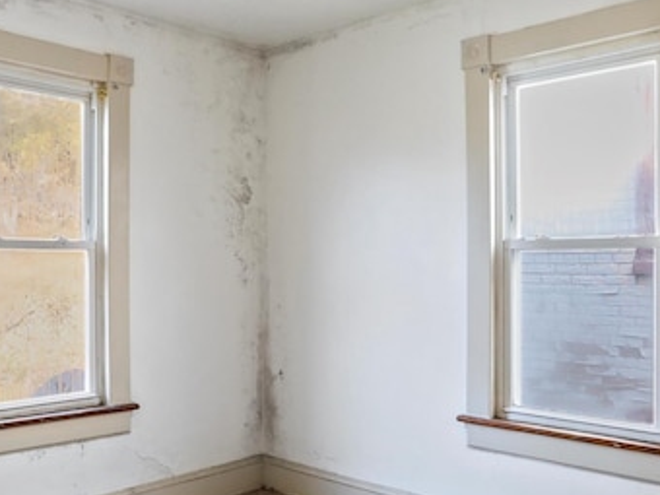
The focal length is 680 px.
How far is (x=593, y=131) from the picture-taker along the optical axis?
2896mm

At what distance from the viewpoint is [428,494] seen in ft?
10.7

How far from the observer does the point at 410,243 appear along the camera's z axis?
11.2ft

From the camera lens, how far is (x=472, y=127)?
3153 mm

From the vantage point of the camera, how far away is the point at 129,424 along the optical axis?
3.31 meters

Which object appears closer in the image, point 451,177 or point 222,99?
point 451,177

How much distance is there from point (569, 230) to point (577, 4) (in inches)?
36.2

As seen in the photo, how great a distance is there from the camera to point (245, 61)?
3996mm

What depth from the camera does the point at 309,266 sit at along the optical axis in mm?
3837

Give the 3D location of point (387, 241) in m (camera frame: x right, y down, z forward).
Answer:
(0.29, -0.03, 3.49)

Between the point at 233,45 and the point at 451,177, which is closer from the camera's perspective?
the point at 451,177

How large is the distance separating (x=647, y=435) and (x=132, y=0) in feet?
9.70

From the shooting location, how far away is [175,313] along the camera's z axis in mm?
3584

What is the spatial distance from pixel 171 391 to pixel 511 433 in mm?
1724

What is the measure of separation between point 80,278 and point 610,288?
238 cm

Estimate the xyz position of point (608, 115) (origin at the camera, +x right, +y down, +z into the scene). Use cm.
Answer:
(112, -53, 286)

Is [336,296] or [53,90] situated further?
[336,296]

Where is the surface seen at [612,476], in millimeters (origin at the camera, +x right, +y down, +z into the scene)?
(1107, 905, 2714)

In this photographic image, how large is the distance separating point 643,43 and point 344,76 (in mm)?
1480

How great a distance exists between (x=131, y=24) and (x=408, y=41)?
4.58ft

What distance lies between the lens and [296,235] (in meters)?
3.91
